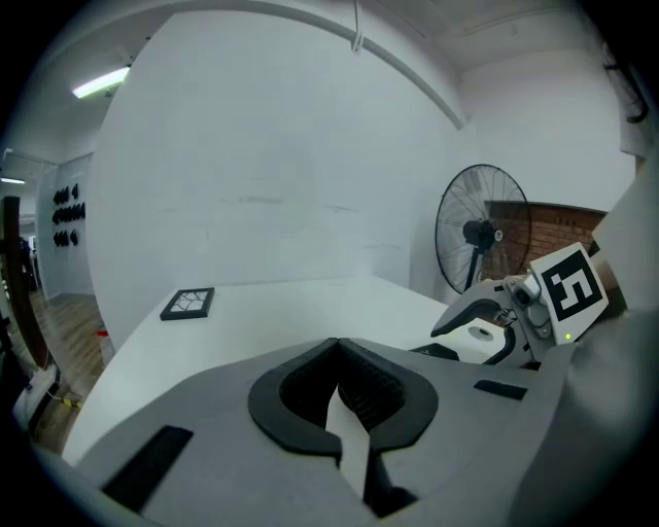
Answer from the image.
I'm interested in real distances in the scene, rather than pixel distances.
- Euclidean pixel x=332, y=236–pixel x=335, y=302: 0.273 m
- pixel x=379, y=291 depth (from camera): 0.536 m
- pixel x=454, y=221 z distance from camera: 0.709 m
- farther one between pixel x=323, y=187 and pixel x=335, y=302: pixel x=323, y=187
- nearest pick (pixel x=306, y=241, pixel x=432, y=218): pixel x=306, y=241
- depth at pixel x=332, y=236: 0.602 m
